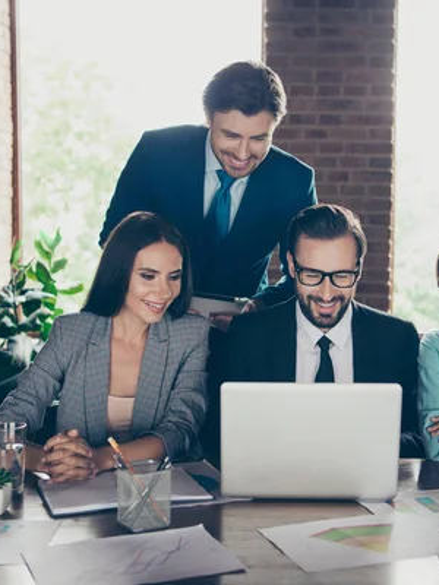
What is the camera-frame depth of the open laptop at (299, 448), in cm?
169.7
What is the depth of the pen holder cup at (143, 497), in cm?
161.4
